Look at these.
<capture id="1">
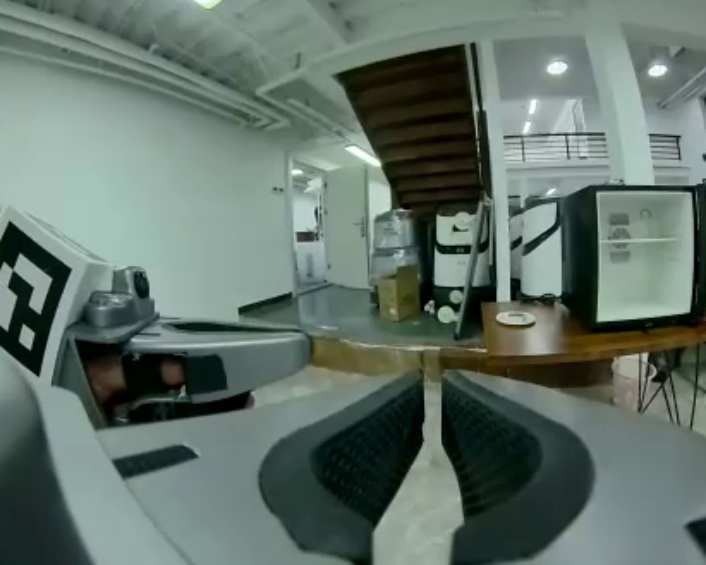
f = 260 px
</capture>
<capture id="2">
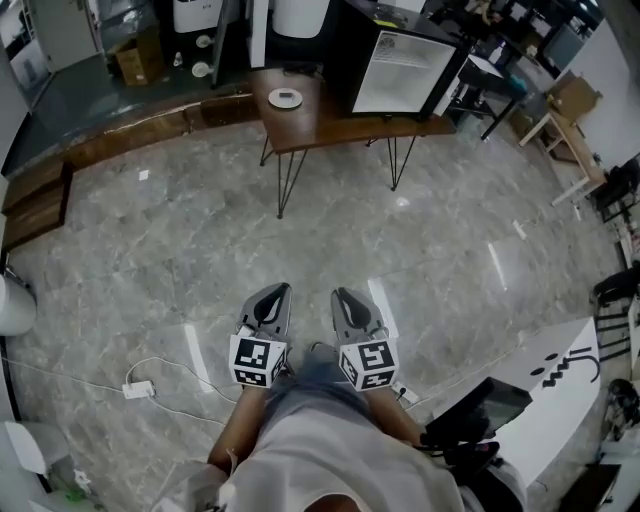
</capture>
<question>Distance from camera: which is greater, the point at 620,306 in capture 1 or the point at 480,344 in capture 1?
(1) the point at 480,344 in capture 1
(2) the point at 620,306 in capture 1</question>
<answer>1</answer>
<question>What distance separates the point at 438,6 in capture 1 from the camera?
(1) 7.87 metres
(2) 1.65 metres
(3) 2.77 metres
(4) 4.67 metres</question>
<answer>2</answer>
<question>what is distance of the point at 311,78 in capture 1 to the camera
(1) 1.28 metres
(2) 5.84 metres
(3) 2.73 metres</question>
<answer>3</answer>
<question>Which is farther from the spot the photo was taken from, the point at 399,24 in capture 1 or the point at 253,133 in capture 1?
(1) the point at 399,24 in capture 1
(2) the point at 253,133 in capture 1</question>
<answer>2</answer>
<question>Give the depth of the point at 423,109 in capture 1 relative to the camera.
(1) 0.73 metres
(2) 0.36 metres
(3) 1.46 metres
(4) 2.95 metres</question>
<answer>4</answer>
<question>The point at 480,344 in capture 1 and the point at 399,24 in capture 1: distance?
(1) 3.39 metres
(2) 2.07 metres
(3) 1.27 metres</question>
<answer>1</answer>
